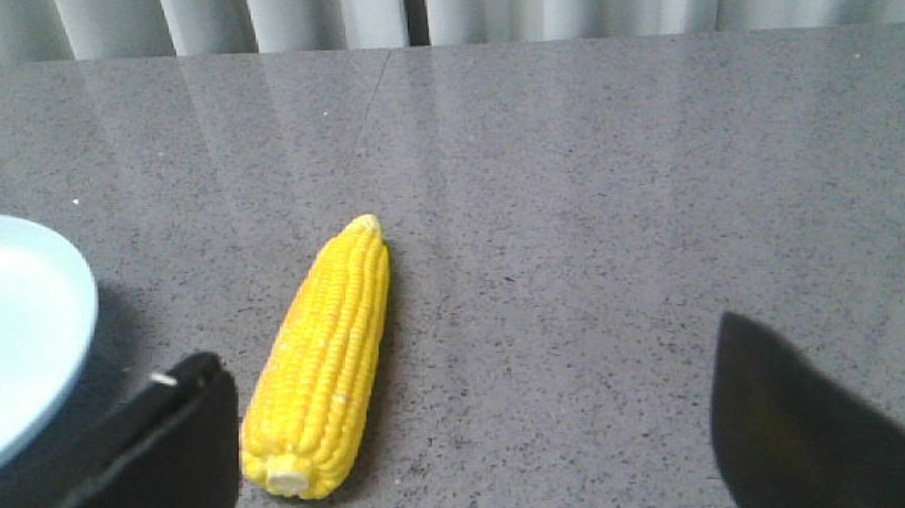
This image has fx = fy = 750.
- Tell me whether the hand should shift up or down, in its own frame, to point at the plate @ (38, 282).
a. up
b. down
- b
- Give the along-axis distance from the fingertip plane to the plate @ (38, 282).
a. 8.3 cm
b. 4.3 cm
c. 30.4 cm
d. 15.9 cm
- c
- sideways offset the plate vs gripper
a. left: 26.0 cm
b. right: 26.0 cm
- a
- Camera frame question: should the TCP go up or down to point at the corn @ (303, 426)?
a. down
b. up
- a
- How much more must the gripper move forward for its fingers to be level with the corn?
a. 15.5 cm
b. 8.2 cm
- a
